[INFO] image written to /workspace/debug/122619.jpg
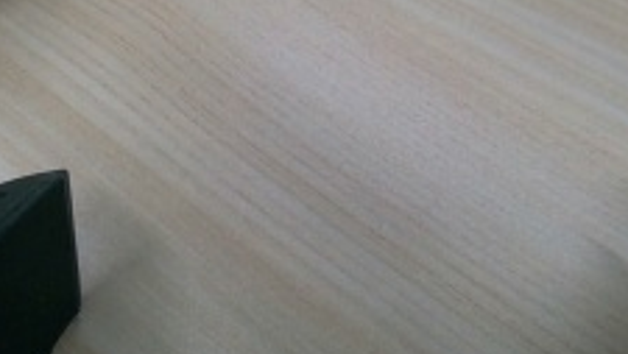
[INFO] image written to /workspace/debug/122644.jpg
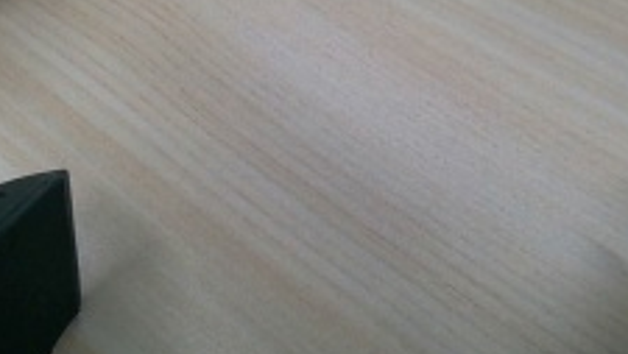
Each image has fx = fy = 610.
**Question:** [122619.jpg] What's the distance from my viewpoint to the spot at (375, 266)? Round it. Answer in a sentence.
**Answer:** From the lens, the spot at (375, 266) is about 10 cm away.

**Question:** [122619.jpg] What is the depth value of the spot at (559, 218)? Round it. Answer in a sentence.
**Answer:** Seen from the camera, the spot at (559, 218) lies at a depth of 10 cm.

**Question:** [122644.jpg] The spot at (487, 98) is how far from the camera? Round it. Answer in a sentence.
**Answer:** The distance between the camera and the spot at (487, 98) comes out to 11 cm.

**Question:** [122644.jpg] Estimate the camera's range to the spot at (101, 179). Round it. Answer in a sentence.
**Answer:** The distance between the camera and the spot at (101, 179) comes out to 10 cm.

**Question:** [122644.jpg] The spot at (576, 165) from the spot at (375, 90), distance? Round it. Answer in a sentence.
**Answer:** The actual distance between the spot at (576, 165) and the spot at (375, 90) is close to 4 cm.

